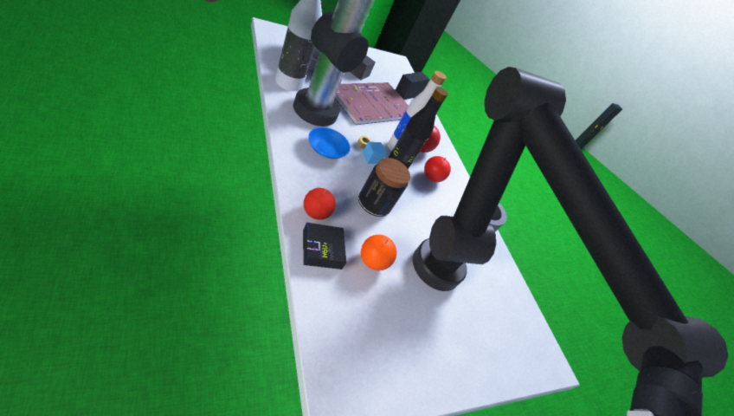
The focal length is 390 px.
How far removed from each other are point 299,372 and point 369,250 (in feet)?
0.789

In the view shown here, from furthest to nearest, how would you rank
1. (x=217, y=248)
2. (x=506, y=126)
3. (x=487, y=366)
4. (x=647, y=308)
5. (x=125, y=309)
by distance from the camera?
(x=217, y=248), (x=125, y=309), (x=487, y=366), (x=506, y=126), (x=647, y=308)

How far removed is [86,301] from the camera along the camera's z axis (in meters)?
1.174

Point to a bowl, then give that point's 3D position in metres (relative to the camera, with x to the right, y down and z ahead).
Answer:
(329, 143), at (-0.092, -0.157, 0.958)

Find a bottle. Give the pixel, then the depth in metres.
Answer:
(418, 130), 0.897 metres

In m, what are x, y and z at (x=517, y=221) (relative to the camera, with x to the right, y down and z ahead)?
(0.872, 0.078, 2.280)

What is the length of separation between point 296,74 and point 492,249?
0.650 m

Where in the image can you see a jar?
(383, 187)

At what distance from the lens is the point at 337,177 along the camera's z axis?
898 mm

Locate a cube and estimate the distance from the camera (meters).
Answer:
(363, 68), 1.194 meters

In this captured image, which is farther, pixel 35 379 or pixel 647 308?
pixel 35 379

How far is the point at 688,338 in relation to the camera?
0.524m

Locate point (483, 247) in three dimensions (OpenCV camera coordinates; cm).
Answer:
(21.7, 7.3, 73.1)

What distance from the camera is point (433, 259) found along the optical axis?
2.588ft

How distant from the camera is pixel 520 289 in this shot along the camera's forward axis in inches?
35.18

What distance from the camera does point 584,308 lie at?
2.014m

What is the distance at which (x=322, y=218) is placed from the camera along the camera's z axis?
2.541 feet

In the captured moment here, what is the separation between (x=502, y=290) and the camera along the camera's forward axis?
2.847 feet

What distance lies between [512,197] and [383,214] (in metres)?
1.795

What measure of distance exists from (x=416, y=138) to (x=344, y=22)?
0.293 metres

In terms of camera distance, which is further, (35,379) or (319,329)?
(35,379)
